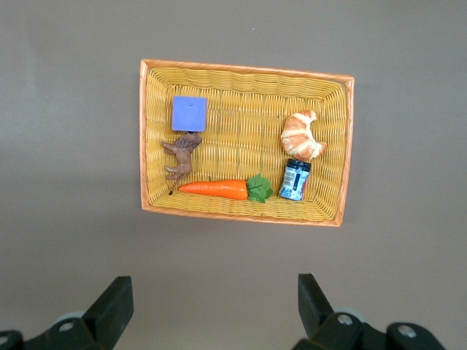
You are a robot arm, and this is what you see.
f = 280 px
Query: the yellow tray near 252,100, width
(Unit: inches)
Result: ~15.3 in.
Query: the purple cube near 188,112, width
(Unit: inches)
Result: ~2.4 in.
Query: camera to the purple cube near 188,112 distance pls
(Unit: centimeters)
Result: ~51.1 cm.
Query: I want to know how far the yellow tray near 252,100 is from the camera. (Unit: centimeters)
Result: ~56.5 cm.
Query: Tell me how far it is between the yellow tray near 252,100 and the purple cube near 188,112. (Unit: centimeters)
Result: ~13.5 cm.
